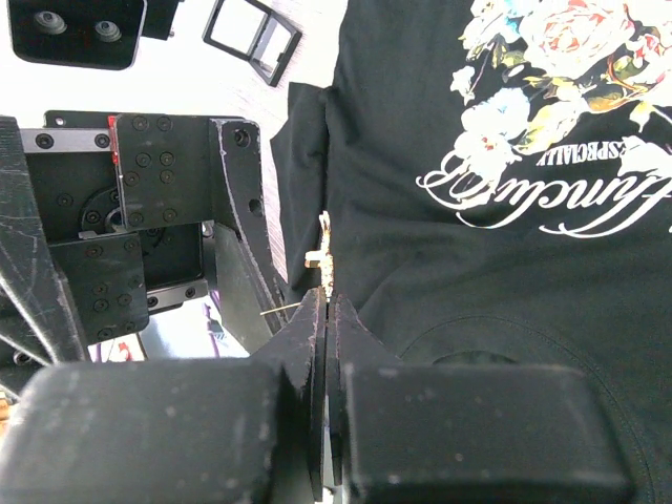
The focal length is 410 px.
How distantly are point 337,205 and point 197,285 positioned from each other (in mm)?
193

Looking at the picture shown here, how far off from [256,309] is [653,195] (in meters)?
0.214

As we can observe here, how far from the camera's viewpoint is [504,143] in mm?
279

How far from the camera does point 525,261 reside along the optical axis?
0.258 metres

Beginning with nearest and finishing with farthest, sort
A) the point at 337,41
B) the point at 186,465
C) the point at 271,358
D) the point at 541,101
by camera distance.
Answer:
the point at 186,465 < the point at 271,358 < the point at 541,101 < the point at 337,41

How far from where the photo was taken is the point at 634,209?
0.222m

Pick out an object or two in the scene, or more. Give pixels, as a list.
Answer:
- brooch (328, 266)

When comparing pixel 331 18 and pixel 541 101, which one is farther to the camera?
pixel 331 18

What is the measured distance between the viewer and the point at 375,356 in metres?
0.086

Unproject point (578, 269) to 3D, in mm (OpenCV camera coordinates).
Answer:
(139, 10, 236)

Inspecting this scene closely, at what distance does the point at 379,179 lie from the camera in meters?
0.351

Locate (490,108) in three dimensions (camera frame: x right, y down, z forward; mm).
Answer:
(108, -101, 289)

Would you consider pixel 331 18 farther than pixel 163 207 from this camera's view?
Yes

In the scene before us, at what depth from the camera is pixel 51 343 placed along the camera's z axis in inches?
5.00

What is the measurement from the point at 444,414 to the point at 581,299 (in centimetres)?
24.3

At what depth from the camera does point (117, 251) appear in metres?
0.177

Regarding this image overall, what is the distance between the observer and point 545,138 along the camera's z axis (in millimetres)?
258
